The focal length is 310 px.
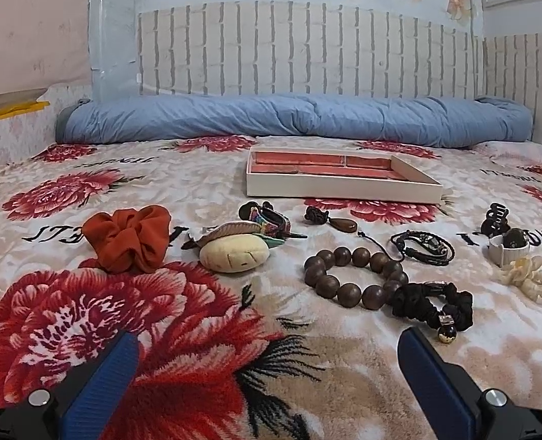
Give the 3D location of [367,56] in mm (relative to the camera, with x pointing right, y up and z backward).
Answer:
(476, 821, -1368)

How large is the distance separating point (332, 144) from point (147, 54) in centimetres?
106.0

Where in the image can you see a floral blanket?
(113, 327)

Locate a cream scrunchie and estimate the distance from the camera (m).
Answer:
(534, 279), 0.233 m

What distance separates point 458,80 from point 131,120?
64.48 inches

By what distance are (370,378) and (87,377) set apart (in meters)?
0.153

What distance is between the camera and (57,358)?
16.1 centimetres

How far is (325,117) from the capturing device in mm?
1070

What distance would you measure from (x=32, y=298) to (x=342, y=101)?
1.177 metres

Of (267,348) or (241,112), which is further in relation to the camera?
(241,112)

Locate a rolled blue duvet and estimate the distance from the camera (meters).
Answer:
[292,117], 1.066 meters

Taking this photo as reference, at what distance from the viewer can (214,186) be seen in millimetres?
505

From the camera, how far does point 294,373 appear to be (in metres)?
0.170

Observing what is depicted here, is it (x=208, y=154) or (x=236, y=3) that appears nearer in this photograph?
(x=208, y=154)

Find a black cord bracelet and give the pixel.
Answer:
(422,245)

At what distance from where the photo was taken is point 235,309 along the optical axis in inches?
8.98

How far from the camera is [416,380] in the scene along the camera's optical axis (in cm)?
9.0

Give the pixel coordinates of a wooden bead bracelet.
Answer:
(350, 276)

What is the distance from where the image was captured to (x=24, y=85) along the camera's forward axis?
31.20 inches

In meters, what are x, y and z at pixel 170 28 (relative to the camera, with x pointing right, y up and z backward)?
(-0.483, 0.951, -1.286)

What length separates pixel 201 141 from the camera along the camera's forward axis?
3.145ft

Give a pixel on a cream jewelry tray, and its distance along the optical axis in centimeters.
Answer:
[343,186], 47.8 centimeters

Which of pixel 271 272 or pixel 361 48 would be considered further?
pixel 361 48
